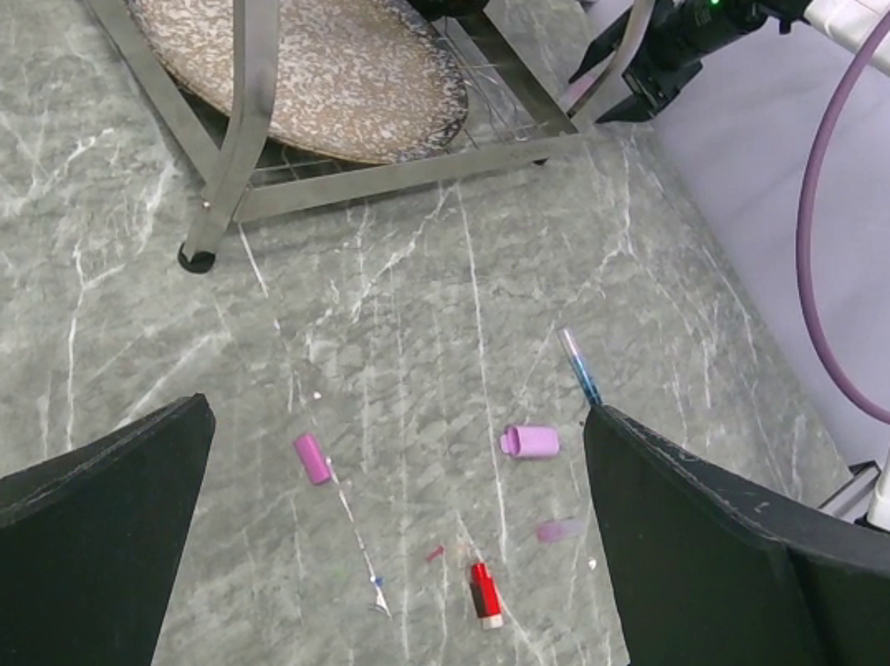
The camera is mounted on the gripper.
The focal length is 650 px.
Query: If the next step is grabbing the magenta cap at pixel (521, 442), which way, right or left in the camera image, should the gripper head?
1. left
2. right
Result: 2
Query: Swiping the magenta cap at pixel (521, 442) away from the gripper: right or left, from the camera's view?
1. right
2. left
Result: 1
